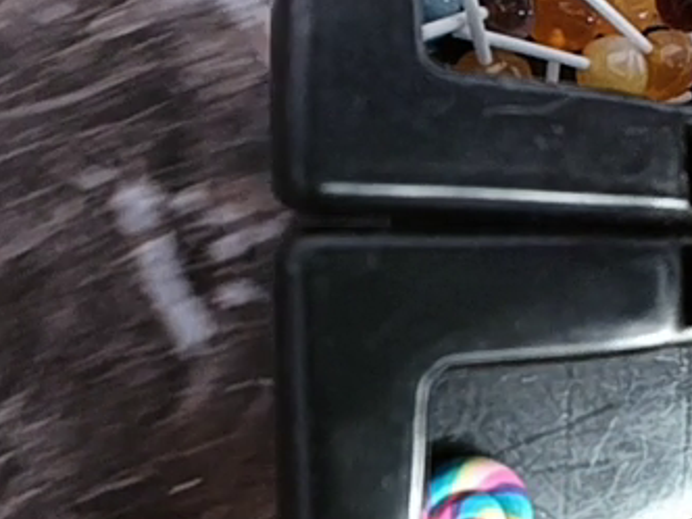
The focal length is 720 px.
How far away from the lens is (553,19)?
0.129m

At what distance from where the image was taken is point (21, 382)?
0.127 metres

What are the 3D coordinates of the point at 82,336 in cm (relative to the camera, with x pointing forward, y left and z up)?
(13.5, 5.2, -1.5)

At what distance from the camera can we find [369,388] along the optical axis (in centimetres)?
4.9

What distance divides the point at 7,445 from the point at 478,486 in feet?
0.294

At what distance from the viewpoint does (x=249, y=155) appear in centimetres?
15.9

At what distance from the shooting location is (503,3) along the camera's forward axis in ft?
0.412

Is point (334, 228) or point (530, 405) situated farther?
point (530, 405)

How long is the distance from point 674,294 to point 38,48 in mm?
129

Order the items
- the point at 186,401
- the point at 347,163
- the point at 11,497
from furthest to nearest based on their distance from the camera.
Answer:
the point at 186,401, the point at 11,497, the point at 347,163

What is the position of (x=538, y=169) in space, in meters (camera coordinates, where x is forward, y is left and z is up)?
(0.050, -0.014, 0.007)

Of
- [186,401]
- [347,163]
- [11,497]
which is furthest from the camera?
[186,401]

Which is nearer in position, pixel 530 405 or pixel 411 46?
pixel 411 46

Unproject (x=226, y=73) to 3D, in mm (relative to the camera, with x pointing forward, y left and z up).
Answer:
(158, 27, 42)

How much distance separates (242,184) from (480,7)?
6.5cm

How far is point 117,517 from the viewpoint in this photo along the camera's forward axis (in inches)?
5.29

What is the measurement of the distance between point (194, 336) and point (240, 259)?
0.020m

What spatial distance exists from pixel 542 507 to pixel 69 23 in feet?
0.458

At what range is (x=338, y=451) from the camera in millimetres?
48

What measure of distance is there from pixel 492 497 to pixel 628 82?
0.082m

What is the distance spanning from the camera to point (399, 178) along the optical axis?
48 mm

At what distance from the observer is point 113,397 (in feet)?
0.450
